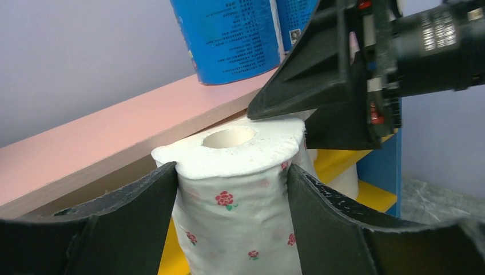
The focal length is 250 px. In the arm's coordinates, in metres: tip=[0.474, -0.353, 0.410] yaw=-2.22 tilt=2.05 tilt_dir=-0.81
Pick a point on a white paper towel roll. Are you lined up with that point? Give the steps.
White paper towel roll: pixel (234, 158)
Where the gripper would land, going straight down: (231, 168)
Offset right in the picture ≈ 0.004 m
Offset up in the picture ≈ -0.004 m
Picture right, in the arm's axes = (cos(yaw), sin(yaw)) = (cos(-2.22), sin(-2.22)) = (-0.605, -0.797)
Picture up, in the arm's axes = (-sin(yaw), cos(yaw)) = (0.797, -0.605)
Move = offset right × picture right + offset up × picture up = 0.004 × (-0.605, -0.797) + (-0.004) × (0.797, -0.605) = (-0.006, -0.001) m
Target = tip + move = (0.474, -0.353) + (-0.006, -0.001) = (0.468, -0.354) m
Length of the move = √((-0.006)² + (-0.001)²) = 0.006 m
Lined up (within 0.02 m)? 0.006 < 0.02, so yes
